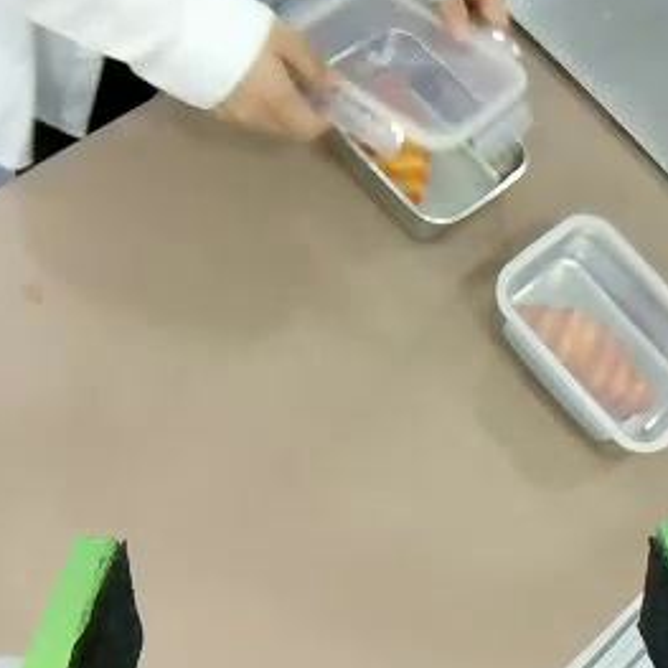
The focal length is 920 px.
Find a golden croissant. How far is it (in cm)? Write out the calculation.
Location: (585, 346)
Edges: (552, 308), (646, 411)
Span in the image = √((646 - 552)² + (411 - 308)²) = 139 px
Real span ≈ 11.8 cm
Distance = focal length · real span / span in the image = 920 · 11.8 / 139 = 78.1 cm
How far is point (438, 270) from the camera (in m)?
0.785
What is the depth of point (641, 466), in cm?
74.5
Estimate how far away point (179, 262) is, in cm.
74.3
